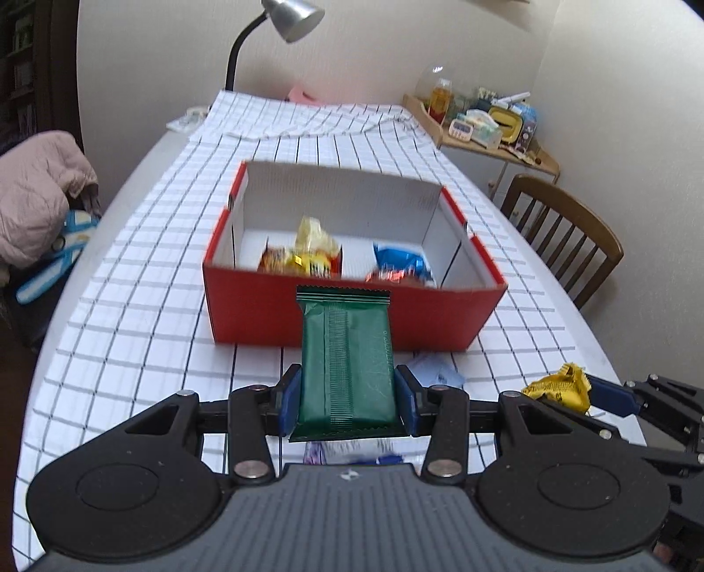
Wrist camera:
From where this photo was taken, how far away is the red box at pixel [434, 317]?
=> 30.3 centimeters from the camera.
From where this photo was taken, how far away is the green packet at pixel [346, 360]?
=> 14.8 centimeters from the camera.
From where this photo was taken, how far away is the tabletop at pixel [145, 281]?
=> 34.7 centimeters from the camera.
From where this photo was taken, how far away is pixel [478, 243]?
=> 34.5 centimeters from the camera.
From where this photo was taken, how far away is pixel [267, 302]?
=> 27.0 centimeters from the camera.
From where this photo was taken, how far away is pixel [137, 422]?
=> 7.0 centimeters from the camera.
